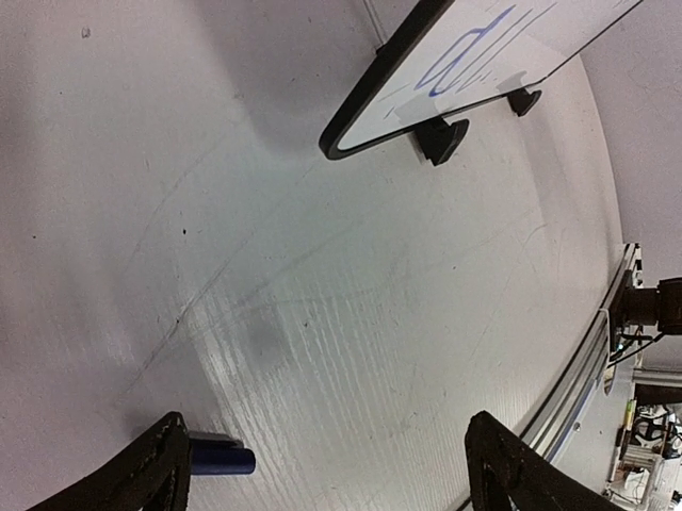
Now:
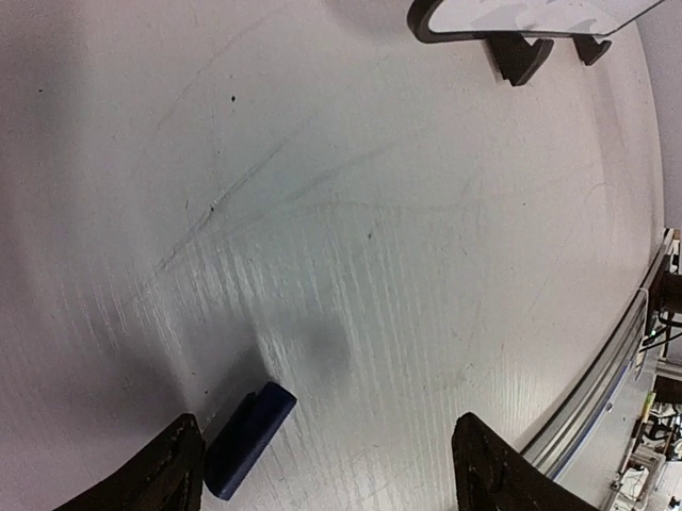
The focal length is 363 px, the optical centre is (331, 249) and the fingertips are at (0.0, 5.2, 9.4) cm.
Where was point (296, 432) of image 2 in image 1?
[263, 482]
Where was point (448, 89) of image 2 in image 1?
[372, 183]
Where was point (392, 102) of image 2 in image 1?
[319, 208]
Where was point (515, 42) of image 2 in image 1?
[435, 125]
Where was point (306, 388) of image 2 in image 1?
[265, 447]
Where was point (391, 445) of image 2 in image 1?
[348, 486]
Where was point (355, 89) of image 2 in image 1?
[285, 204]
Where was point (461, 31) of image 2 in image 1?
[372, 139]
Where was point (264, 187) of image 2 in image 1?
[216, 300]
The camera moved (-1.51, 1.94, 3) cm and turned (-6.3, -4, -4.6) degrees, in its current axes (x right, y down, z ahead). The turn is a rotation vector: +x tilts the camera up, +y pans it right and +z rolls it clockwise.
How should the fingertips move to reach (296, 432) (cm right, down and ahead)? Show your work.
In image 1: (263, 482)
Lens distortion: too large to triangulate
Estimated depth ≈ 11.6 cm
Right of the camera ≈ -1.3 cm
Down from the camera ≈ 6.5 cm
Offset = (right, down, depth) − fingertips = (-1.3, 6.5, 11.6) − (0.0, 5.2, 9.4) = (-1.3, 1.3, 2.2) cm
Between the fingers? no
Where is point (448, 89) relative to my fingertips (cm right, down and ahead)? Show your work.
In image 1: (372, 183)
Lens distortion: too large to triangulate
Estimated depth ≈ 14.1 cm
Right of the camera ≈ 5.0 cm
Down from the camera ≈ -6.9 cm
Offset = (right, down, depth) − fingertips = (5.0, -6.9, 14.1) − (0.0, 5.2, 9.4) = (5.0, -12.1, 4.7) cm
Between the fingers? no
